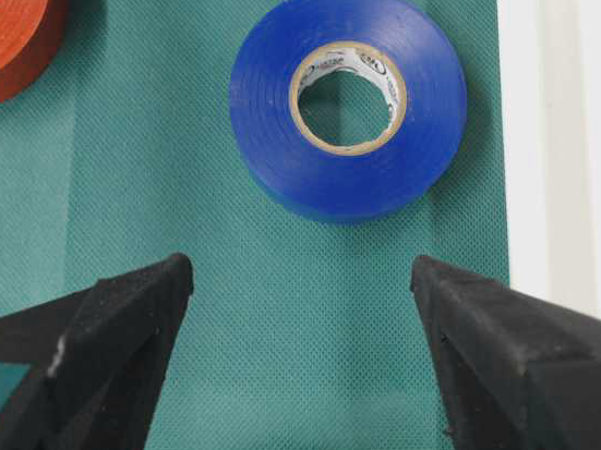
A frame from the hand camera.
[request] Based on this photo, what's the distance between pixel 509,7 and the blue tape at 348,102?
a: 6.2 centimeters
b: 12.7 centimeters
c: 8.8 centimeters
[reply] a
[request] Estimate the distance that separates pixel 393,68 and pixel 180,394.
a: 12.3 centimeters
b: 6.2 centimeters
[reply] a
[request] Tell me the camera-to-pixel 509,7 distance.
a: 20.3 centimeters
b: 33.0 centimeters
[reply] a
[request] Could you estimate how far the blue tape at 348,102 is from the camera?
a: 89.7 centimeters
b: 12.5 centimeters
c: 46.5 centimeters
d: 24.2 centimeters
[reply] d
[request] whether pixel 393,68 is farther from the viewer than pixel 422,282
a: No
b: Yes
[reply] b
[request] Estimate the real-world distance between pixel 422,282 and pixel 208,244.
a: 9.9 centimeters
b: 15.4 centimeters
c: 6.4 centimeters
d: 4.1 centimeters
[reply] a
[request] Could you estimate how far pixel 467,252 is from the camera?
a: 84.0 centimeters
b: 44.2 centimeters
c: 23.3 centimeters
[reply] c
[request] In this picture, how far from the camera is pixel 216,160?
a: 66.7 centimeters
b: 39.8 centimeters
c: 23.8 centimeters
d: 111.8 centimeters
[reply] c
